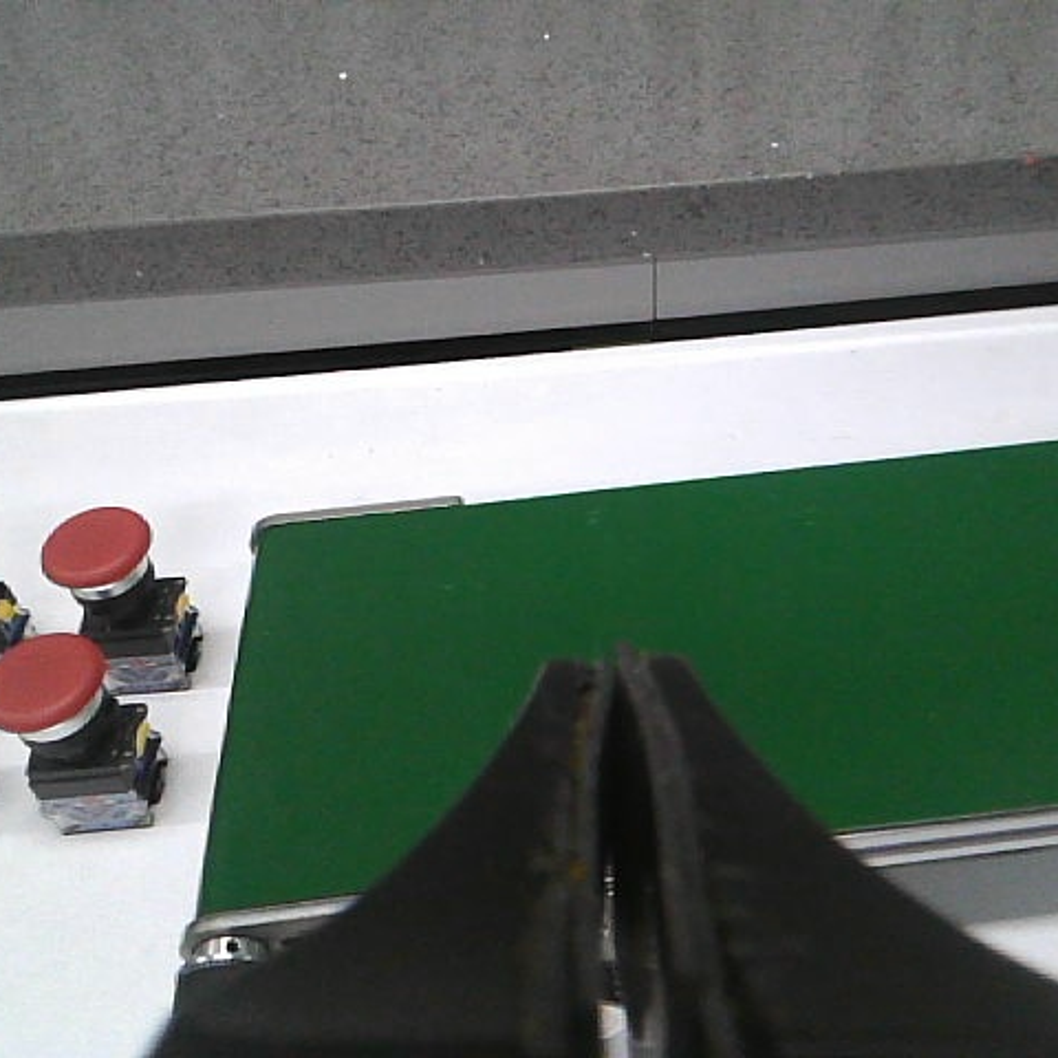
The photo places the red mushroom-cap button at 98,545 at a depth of 15.5 inches.
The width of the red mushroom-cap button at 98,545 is 1.5 inches.
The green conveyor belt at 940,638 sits 14.0 inches from the camera.
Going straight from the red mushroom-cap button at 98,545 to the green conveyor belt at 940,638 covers 11.7 inches.
